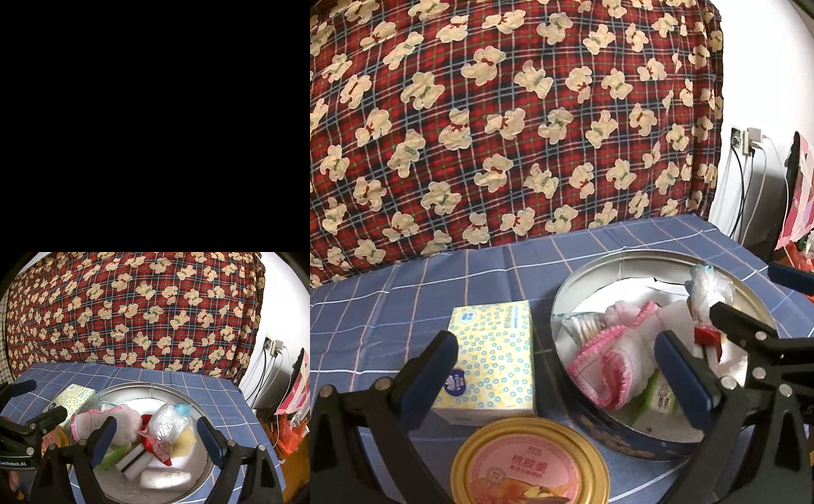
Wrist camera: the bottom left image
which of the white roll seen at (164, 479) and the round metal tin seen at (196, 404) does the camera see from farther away the round metal tin
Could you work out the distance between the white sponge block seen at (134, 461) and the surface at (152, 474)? approximately 1.4in
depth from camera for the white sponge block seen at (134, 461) approximately 5.6in
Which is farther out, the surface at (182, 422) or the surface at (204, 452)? the surface at (204, 452)
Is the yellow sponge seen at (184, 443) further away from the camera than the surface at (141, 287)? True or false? false
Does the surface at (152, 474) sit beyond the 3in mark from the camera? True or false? true
